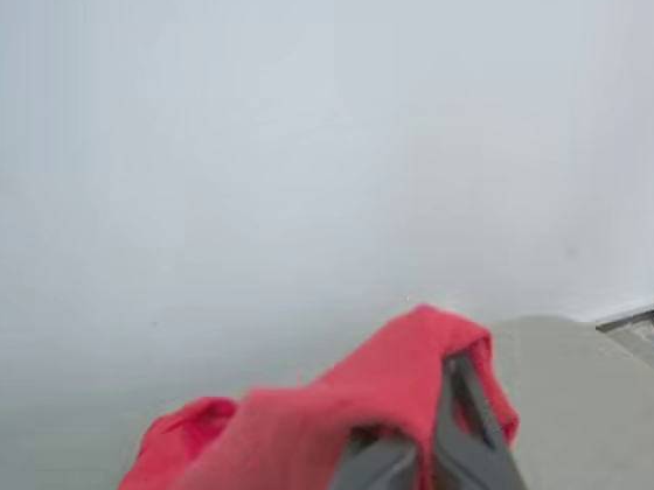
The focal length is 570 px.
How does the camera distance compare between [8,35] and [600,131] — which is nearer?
[8,35]

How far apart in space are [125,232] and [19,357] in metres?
0.150

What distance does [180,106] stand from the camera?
511 mm

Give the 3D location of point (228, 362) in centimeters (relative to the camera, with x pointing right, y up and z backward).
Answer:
(-11.3, -13.8, -68.0)

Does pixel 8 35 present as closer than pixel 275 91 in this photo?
Yes

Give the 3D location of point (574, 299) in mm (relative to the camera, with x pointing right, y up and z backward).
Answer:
(457, -100, -1008)

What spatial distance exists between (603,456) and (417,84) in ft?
1.358

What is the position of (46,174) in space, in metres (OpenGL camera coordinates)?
(-0.221, 0.055, -0.487)

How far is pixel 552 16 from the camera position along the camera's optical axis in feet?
2.131

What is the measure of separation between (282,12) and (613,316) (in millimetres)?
963

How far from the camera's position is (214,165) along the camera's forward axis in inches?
21.80

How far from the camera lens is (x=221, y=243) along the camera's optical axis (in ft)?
1.960

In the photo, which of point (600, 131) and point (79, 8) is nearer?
point (79, 8)

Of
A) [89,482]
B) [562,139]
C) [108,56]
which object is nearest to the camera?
[89,482]

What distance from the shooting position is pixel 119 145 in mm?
503

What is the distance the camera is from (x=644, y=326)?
1254mm

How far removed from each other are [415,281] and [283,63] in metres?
0.357

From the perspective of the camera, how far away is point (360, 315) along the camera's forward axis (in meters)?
0.755

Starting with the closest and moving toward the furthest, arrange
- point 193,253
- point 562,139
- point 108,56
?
point 108,56 → point 193,253 → point 562,139

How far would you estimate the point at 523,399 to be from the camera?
0.523 m

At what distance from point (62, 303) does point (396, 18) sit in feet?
1.346

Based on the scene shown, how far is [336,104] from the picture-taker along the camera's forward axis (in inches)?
22.93

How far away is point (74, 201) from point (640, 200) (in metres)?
0.873
